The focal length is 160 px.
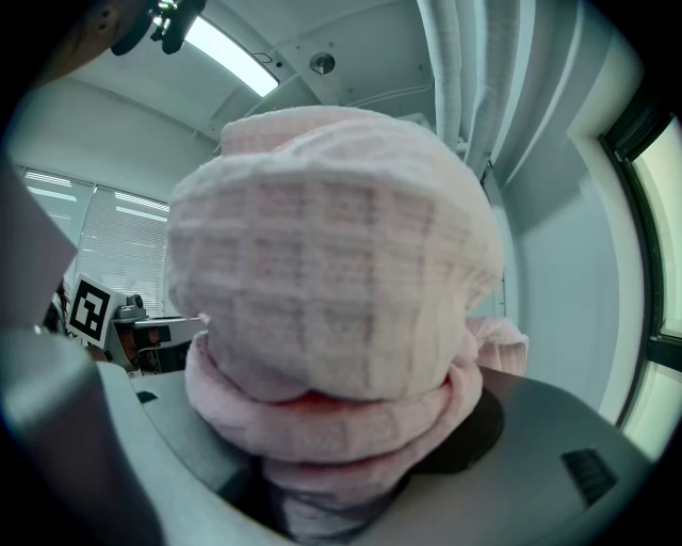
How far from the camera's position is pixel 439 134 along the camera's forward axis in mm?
612
